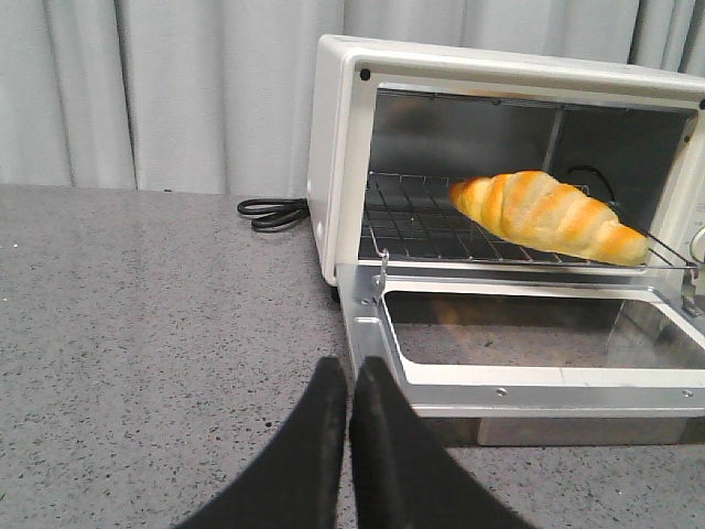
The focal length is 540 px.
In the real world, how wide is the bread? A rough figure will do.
5 cm

